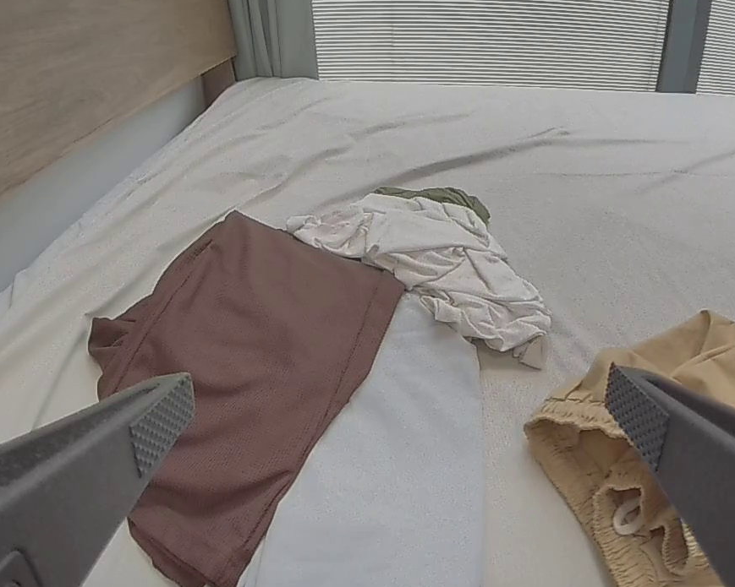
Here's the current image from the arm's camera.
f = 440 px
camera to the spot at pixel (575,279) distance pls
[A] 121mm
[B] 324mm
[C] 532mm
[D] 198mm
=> C
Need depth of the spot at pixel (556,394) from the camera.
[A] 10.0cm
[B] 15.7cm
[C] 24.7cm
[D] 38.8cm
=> D
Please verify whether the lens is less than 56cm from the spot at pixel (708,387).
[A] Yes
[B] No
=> A
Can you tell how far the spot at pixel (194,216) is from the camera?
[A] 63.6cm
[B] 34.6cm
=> A
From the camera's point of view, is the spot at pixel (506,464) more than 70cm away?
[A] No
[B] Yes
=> A
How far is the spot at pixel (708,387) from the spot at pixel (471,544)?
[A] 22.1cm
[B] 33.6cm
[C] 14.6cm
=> A
